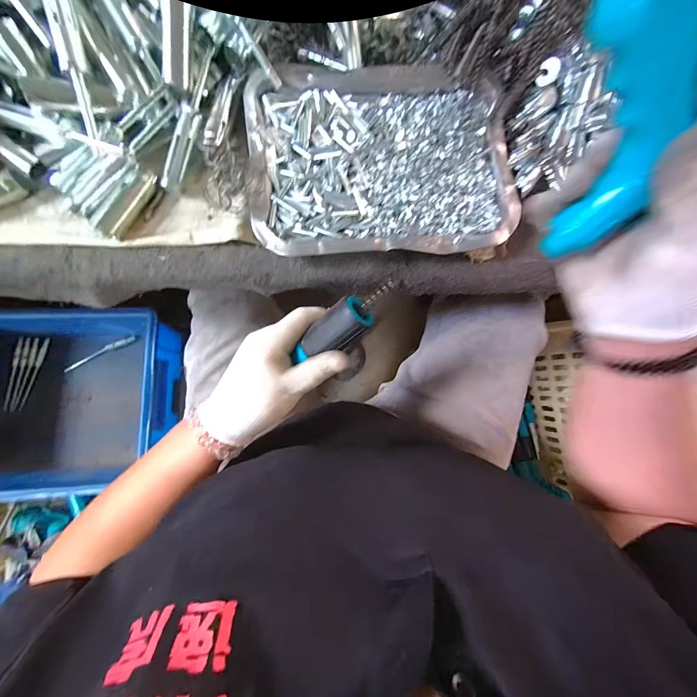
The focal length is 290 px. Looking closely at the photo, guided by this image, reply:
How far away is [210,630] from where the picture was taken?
0.14m

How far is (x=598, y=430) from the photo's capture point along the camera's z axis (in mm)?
255

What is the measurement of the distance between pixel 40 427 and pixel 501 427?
77.0 cm

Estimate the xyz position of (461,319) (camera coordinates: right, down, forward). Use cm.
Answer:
(18.5, -4.7, 47.8)

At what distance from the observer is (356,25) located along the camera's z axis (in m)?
0.27

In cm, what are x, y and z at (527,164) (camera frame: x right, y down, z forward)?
(19.0, -19.5, 31.1)

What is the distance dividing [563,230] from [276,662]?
0.994ft

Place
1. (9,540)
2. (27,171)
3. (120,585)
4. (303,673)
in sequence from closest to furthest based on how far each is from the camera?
(303,673)
(120,585)
(27,171)
(9,540)

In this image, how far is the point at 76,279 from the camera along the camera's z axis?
0.28m

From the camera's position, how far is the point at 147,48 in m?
0.26

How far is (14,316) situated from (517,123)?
2.537ft

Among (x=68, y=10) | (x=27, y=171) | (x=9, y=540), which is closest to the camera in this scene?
(x=68, y=10)

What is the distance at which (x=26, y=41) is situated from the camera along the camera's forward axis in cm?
24.0

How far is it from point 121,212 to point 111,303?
3.78 inches

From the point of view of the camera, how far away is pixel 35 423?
51.7 centimetres

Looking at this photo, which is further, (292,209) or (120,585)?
(292,209)

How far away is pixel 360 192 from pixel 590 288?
21.0cm

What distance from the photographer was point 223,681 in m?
0.12

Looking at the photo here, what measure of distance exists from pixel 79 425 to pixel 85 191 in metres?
0.43

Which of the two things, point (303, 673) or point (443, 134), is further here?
point (443, 134)

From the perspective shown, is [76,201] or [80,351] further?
[80,351]

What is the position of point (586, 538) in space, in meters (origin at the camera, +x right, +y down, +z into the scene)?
(0.164, 0.131, 0.202)

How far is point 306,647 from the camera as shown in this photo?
0.14 m
